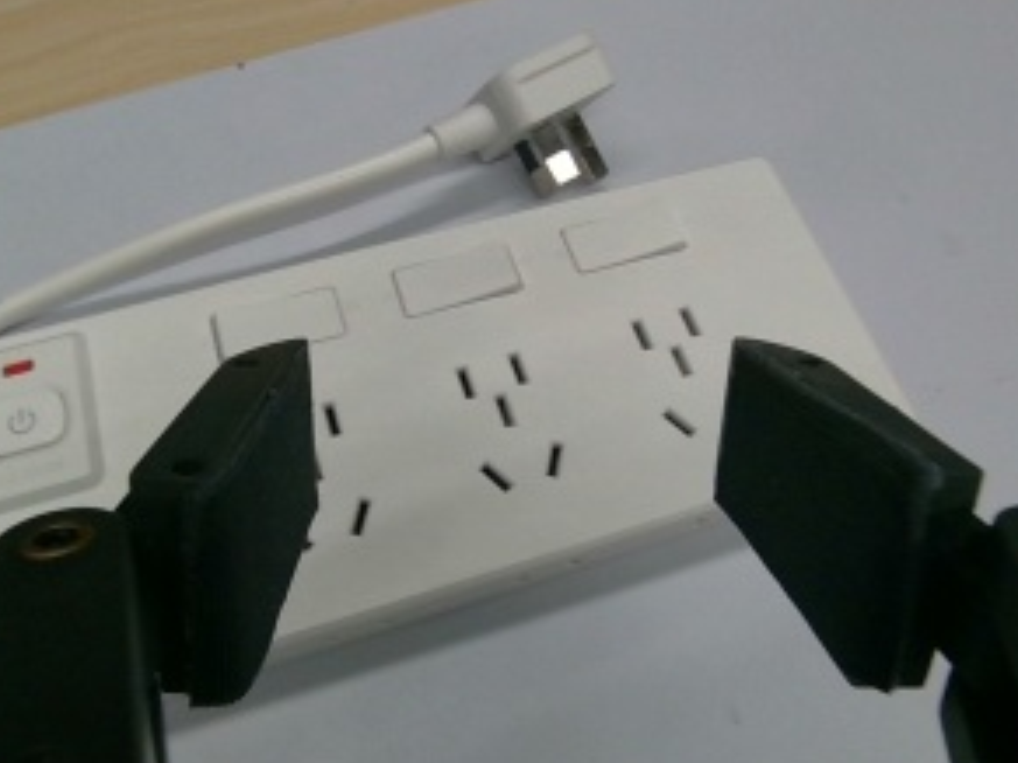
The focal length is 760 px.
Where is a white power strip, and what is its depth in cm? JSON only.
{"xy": [522, 334], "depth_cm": 18.0}
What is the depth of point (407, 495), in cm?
16.4
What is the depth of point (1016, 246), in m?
0.224
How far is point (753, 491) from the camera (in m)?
0.099
